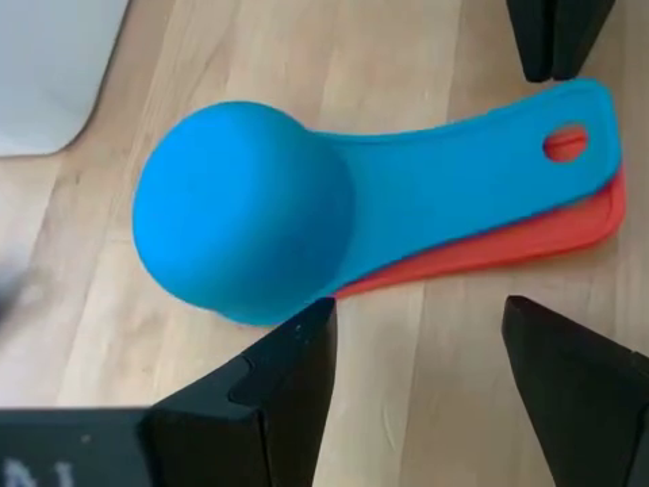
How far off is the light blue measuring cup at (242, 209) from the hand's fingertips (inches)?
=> Roughly 2.2 inches.
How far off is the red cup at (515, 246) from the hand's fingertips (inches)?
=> Roughly 1.3 inches.
